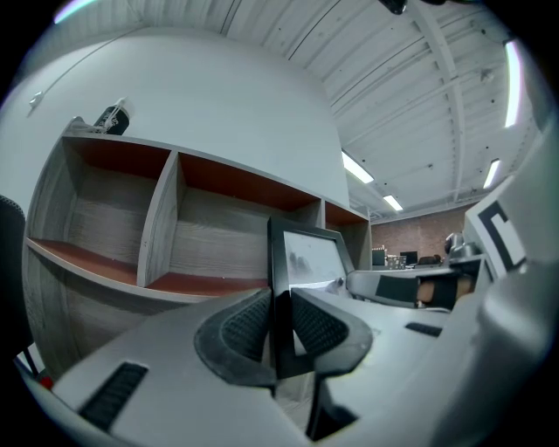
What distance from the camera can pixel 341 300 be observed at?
0.07 m

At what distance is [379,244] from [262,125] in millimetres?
5589

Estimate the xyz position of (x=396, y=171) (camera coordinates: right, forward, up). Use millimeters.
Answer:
(2521, 2165, 1115)

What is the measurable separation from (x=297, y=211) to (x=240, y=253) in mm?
194

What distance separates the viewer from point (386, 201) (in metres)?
3.35

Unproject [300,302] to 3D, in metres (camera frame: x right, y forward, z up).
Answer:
(0.017, 0.090, -0.060)

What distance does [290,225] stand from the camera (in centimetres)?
14.9

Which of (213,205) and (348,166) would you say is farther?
(348,166)

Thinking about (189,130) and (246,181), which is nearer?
(246,181)

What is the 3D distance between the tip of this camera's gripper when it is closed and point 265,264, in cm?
24.6

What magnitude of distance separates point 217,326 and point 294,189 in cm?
26.0

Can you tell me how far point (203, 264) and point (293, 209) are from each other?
277mm

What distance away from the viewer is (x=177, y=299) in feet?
0.44

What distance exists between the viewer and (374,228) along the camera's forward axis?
459.2 centimetres

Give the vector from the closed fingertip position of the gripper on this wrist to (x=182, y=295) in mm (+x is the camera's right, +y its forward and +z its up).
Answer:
(-134, 30, -43)

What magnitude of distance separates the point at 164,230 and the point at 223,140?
30.4 cm

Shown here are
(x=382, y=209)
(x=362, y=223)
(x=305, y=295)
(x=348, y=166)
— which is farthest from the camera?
(x=382, y=209)

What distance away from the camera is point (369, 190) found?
112.30 inches

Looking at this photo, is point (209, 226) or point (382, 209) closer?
point (209, 226)

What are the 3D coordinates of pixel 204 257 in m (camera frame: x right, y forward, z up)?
(-0.169, 0.276, -0.080)

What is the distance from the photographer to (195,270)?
0.26m

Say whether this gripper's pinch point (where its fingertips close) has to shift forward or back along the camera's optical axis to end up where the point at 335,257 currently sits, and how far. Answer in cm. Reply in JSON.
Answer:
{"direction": "forward", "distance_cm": 4.4}

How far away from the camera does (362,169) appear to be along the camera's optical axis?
5.860ft

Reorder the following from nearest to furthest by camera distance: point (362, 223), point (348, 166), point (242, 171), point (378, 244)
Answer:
point (242, 171) < point (362, 223) < point (348, 166) < point (378, 244)

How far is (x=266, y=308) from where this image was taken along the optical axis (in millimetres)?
97

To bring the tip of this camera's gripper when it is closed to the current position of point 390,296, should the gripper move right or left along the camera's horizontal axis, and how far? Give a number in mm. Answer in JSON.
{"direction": "right", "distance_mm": 91}

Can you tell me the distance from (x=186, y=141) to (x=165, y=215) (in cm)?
24.3
